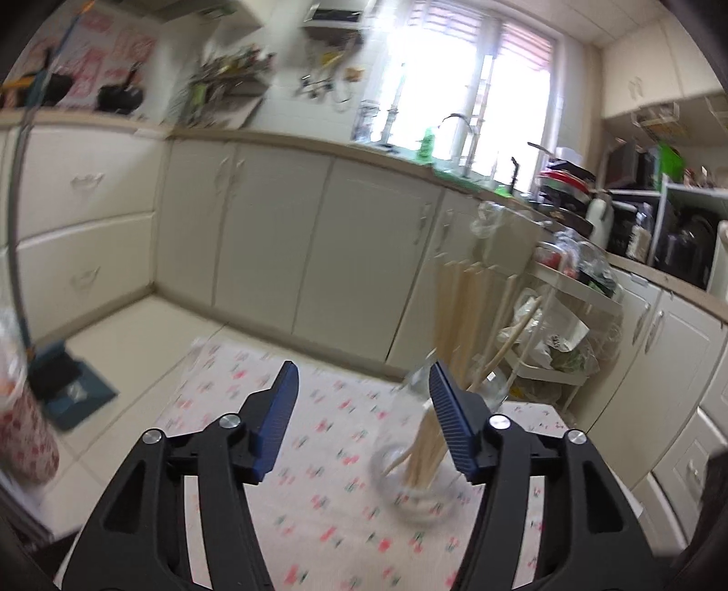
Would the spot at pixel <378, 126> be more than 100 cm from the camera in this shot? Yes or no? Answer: yes
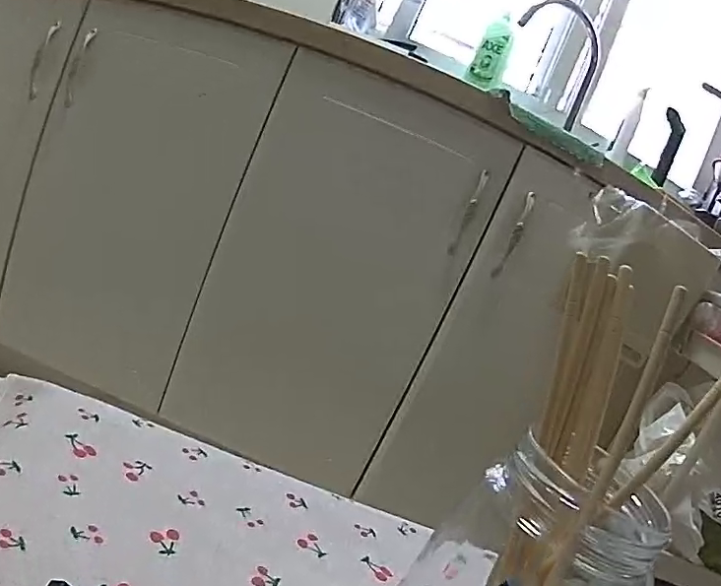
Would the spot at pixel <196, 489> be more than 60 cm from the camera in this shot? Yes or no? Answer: no
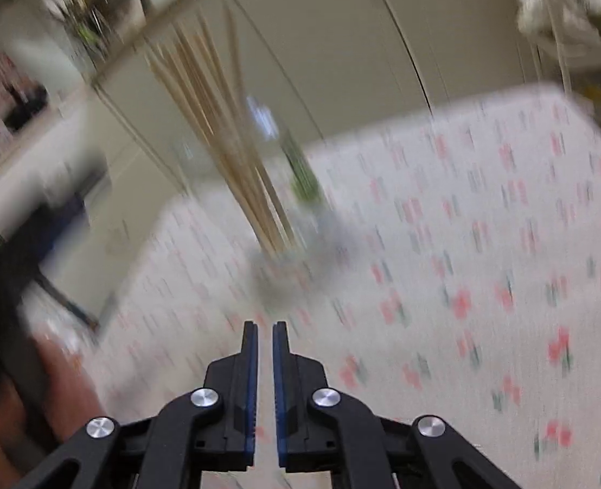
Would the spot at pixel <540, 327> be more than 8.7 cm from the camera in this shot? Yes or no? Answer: yes
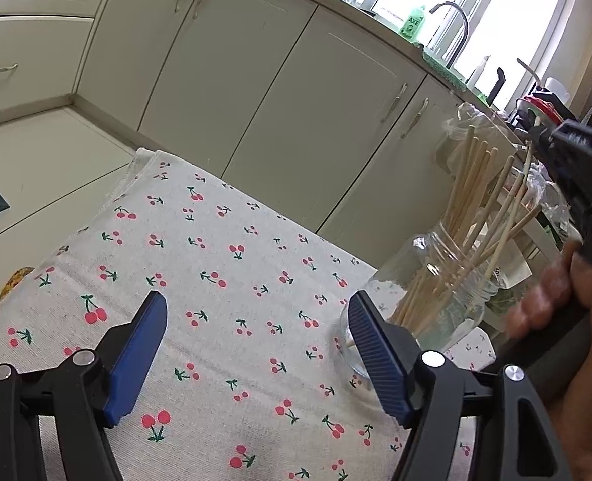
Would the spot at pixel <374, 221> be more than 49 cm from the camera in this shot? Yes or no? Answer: yes
